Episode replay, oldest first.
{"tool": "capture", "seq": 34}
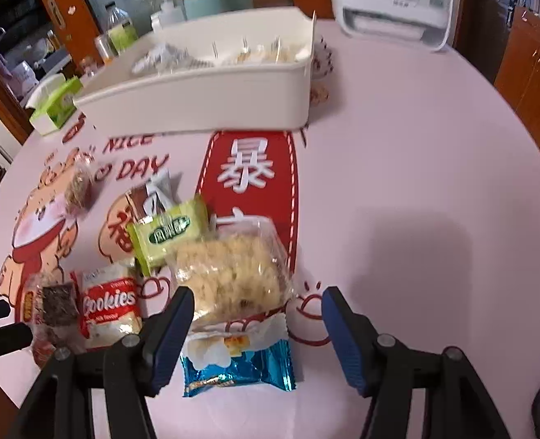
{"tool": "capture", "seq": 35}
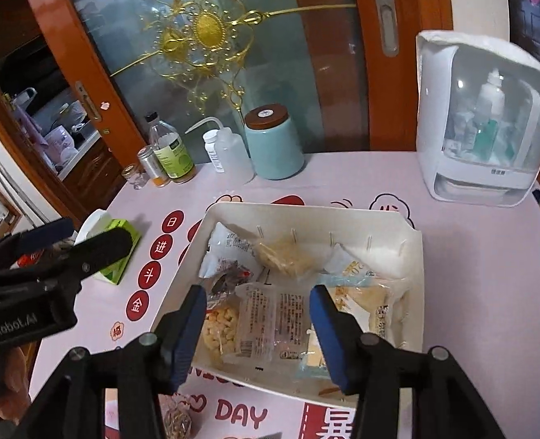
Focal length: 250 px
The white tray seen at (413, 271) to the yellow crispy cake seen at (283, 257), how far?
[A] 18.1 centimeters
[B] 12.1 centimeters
A
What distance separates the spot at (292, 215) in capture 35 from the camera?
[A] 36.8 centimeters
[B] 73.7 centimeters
A
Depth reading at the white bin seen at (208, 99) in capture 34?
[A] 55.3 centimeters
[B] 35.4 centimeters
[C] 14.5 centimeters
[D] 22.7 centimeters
D
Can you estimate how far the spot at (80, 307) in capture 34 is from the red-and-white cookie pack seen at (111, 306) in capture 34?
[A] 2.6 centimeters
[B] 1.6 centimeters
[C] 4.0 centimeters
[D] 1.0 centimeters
C
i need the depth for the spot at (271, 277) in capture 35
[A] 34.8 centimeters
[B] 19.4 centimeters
A
